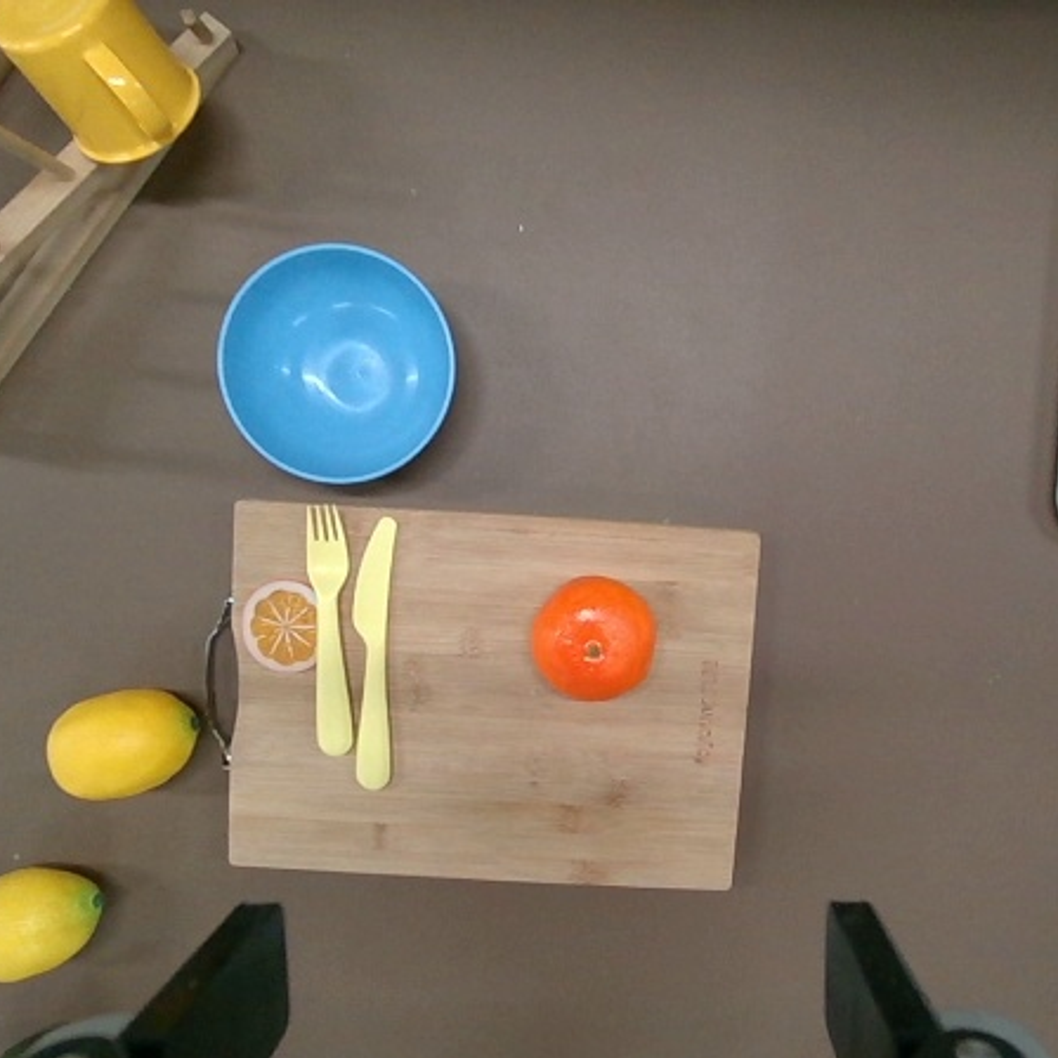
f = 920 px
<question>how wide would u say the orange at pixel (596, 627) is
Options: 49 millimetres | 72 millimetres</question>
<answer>72 millimetres</answer>
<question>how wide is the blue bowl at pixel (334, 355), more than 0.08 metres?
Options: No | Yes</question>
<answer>Yes</answer>
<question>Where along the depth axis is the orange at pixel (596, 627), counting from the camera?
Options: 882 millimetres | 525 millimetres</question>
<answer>525 millimetres</answer>
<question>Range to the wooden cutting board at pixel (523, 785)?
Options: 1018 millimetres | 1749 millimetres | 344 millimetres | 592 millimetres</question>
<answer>592 millimetres</answer>
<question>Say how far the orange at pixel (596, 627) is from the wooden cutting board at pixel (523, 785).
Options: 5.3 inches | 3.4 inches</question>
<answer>5.3 inches</answer>
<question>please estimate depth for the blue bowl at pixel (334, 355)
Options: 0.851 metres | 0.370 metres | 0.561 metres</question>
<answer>0.561 metres</answer>
